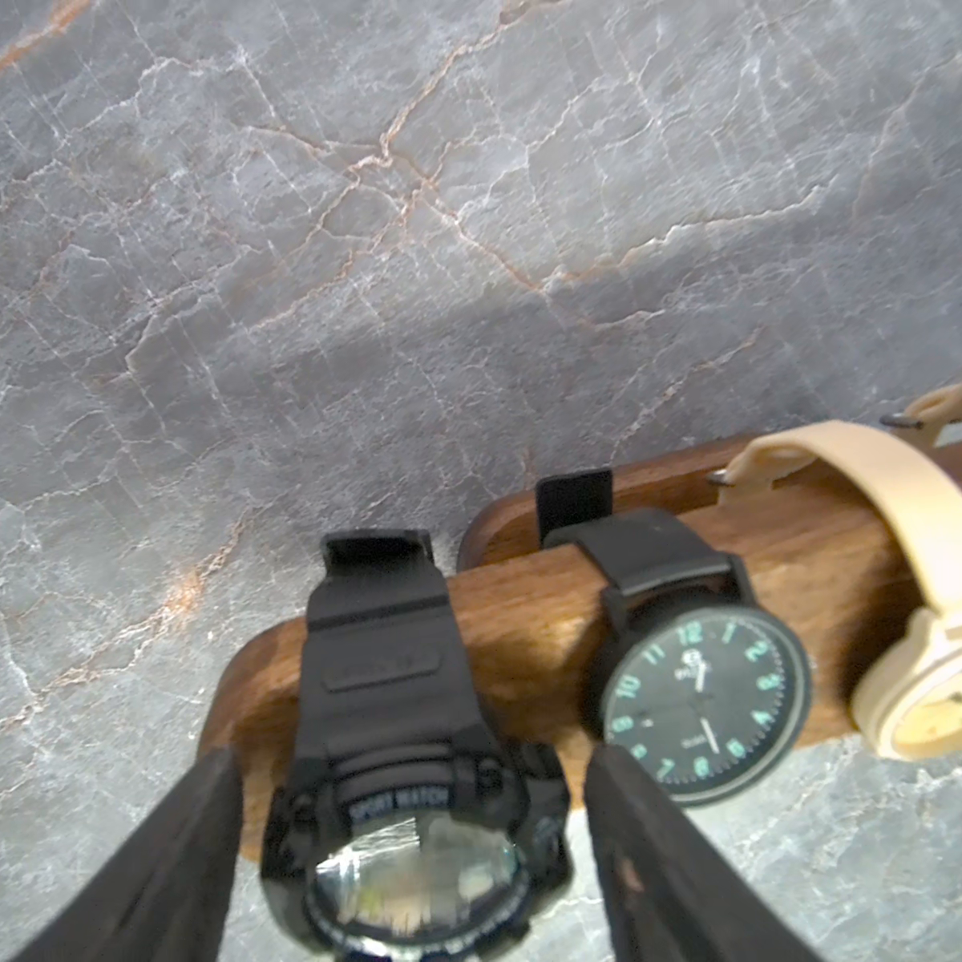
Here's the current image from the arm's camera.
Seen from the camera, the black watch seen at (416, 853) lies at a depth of 8 centimetres.
